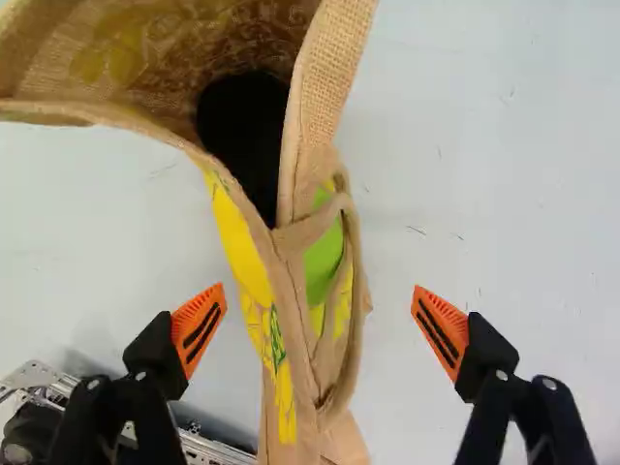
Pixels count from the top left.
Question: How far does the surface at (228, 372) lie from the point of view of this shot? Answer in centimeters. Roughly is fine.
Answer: 49 centimeters from the camera.

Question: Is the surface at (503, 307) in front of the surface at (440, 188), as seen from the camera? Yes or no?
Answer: No

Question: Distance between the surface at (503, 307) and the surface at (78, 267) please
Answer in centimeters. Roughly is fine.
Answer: Looks like 84 centimeters.

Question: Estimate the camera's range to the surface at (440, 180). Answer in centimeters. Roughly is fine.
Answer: Close to 41 centimeters.

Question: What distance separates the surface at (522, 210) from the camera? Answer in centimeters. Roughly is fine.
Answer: Looks like 43 centimeters.

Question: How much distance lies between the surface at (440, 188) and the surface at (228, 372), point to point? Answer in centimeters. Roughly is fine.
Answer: 56 centimeters

